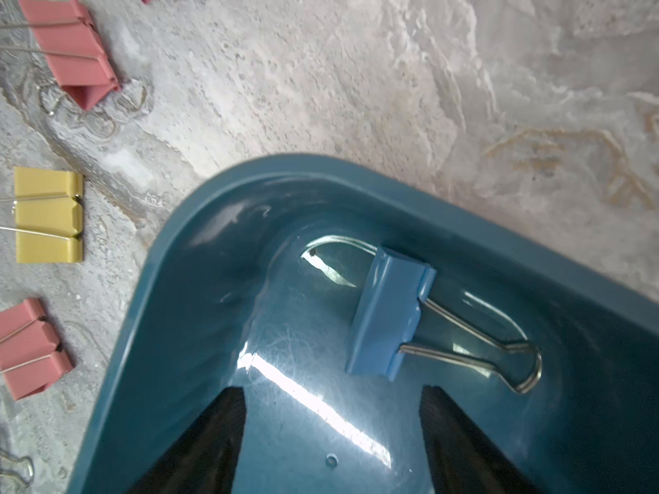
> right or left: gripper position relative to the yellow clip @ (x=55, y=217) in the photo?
right
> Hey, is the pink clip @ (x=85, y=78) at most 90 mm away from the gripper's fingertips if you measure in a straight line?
no
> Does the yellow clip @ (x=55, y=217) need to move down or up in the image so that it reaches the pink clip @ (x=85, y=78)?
up
